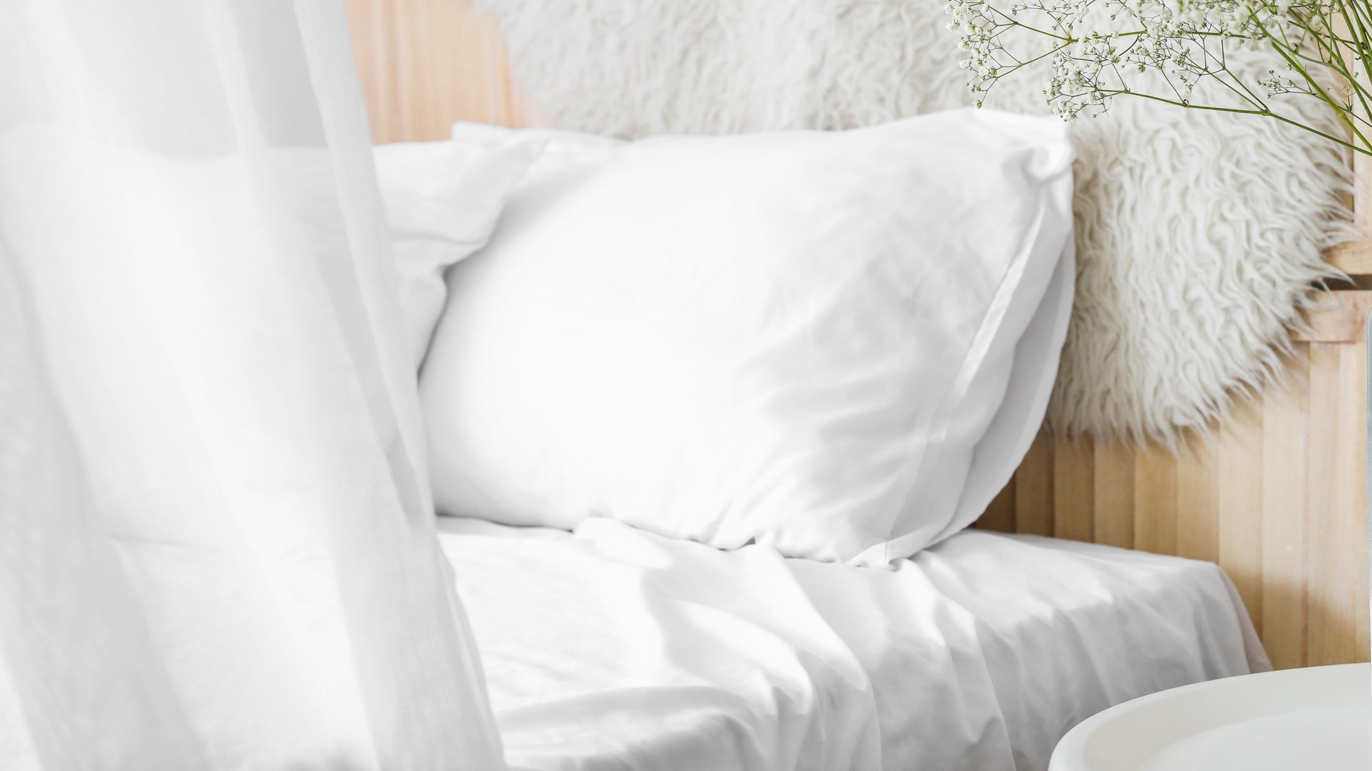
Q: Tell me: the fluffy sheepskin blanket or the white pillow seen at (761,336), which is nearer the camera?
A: The white pillow, it seems.
